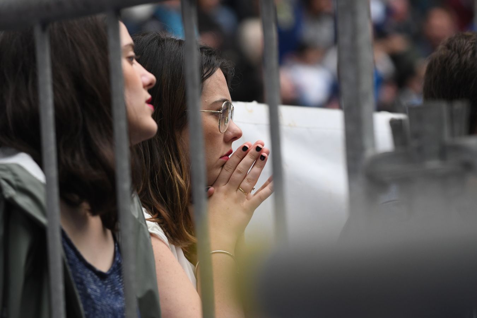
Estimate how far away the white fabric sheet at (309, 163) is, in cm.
568.2
